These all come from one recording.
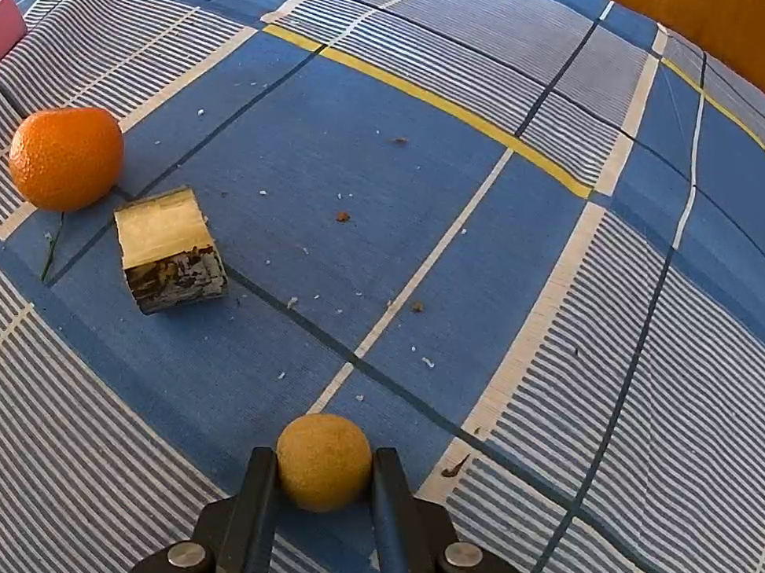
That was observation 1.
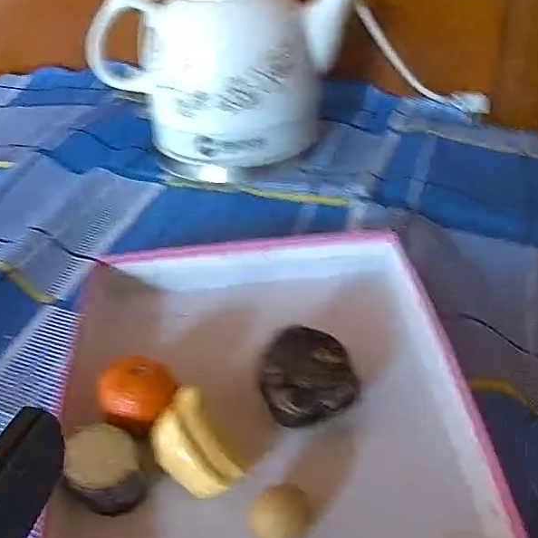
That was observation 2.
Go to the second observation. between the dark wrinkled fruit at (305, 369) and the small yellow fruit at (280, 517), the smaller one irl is the small yellow fruit.
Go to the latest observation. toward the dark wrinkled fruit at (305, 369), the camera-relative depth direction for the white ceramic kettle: closer
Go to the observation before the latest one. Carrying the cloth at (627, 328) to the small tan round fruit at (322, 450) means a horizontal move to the left in the frame.
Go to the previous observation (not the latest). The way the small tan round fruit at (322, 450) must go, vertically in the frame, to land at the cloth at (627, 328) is up.
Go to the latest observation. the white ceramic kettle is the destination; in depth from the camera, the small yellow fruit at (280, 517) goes farther
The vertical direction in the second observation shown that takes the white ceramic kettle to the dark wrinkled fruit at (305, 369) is down.
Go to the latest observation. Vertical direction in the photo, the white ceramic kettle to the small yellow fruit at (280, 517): down.
